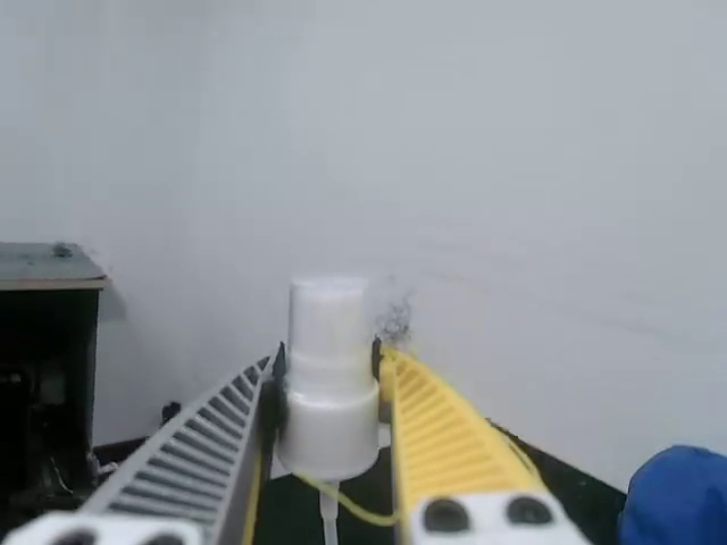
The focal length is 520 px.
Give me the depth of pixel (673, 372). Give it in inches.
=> Roughly 23.0 inches from the viewpoint.
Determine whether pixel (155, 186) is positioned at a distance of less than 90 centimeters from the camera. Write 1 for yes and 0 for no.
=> 0
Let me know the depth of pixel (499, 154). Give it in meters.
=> 0.757 meters or so.
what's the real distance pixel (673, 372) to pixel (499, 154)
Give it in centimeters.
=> Close to 36.2 centimeters.
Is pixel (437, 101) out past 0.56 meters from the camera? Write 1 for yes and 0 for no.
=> 1
